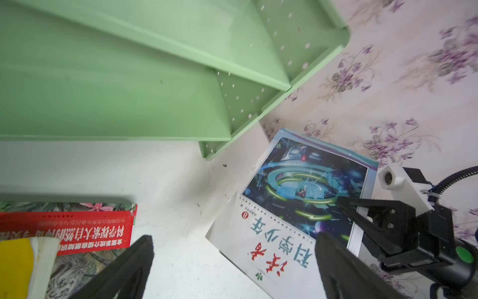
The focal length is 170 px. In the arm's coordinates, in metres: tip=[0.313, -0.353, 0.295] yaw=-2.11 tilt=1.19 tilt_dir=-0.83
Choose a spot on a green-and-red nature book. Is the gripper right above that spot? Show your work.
Green-and-red nature book: at (77, 228)
Spot straight below the gripper: (140, 265)
Gap right in the image ≈ -0.099 m
Gap up in the image ≈ 0.039 m
Image right, in the arm's axes = (cos(yaw), sin(yaw)) = (cos(-2.11), sin(-2.11)) = (-0.513, -0.858)
Image up, in the arm's axes = (-sin(yaw), cos(yaw)) = (0.858, -0.513)
Move = gap right × image right + gap up × image up = -0.099 × (-0.513, -0.858) + 0.039 × (0.858, -0.513) = (0.084, 0.065) m
Goal = tip + move = (0.313, -0.353) + (0.084, 0.065) = (0.397, -0.288) m
Length of the move = √(0.084² + 0.065²) = 0.106 m
Lined up (within 0.02 m)? 0.106 ≥ 0.02, so no
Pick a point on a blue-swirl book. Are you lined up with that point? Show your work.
Blue-swirl book: at (297, 202)
Spot straight below the gripper: (140, 265)
Gap right in the image ≈ 0.171 m
Gap up in the image ≈ 0.076 m
Image right, in the arm's axes = (cos(yaw), sin(yaw)) = (cos(-2.11), sin(-2.11)) = (-0.513, -0.858)
Image up, in the arm's axes = (-sin(yaw), cos(yaw)) = (0.858, -0.513)
Move = gap right × image right + gap up × image up = 0.171 × (-0.513, -0.858) + 0.076 × (0.858, -0.513) = (-0.023, -0.186) m
Goal = tip + move = (0.313, -0.353) + (-0.023, -0.186) = (0.290, -0.539) m
Length of the move = √((-0.023)² + (-0.186)²) = 0.187 m
Lined up (within 0.02 m)? 0.187 ≥ 0.02, so no
